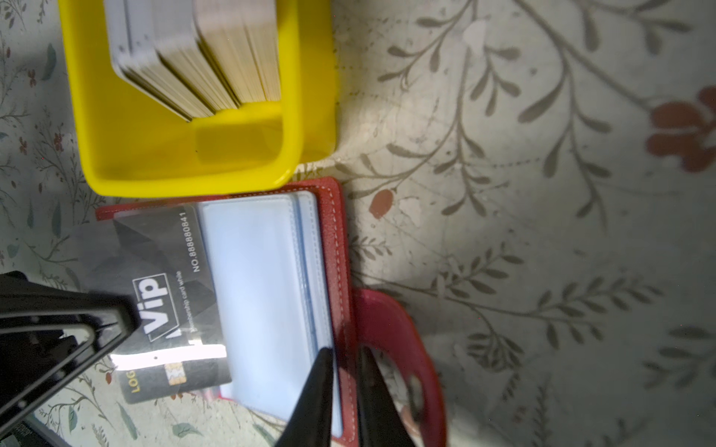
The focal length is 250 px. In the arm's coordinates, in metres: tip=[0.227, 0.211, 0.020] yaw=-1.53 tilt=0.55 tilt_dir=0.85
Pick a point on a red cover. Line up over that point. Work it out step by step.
Red cover: pixel (384, 329)
Where the gripper would land: (347, 355)
Offset right in the image ≈ 0.013 m
Offset up in the image ≈ 0.010 m
Image right, in the arm's axes = (cos(yaw), sin(yaw)) = (cos(-1.53), sin(-1.53)) = (0.041, -0.999)
Image up, in the arm's axes = (-sin(yaw), cos(yaw)) = (0.999, 0.041)
Move = offset right · image right + offset up · image up = 0.013 · (0.041, -0.999) + 0.010 · (0.999, 0.041) = (0.011, -0.013) m
Goal = tip + move = (0.227, 0.211) + (0.011, -0.013) = (0.238, 0.198) m
Length of the move = √(0.011² + (-0.013)²) = 0.017 m
Lined up already (within 0.02 m)? 0.017 < 0.02, so yes
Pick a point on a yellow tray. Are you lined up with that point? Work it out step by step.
Yellow tray: pixel (147, 154)
Where the gripper would land: (347, 355)
Offset right in the image ≈ -0.081 m
Offset up in the image ≈ 0.074 m
Image right, in the arm's axes = (cos(yaw), sin(yaw)) = (cos(-1.53), sin(-1.53)) = (0.041, -0.999)
Image up, in the arm's axes = (-sin(yaw), cos(yaw)) = (0.999, 0.041)
Move = offset right · image right + offset up · image up = -0.081 · (0.041, -0.999) + 0.074 · (0.999, 0.041) = (0.071, 0.084) m
Goal = tip + move = (0.227, 0.211) + (0.071, 0.084) = (0.298, 0.295) m
Length of the move = √(0.071² + 0.084²) = 0.110 m
Lined up (within 0.02 m)? 0.110 ≥ 0.02, so no
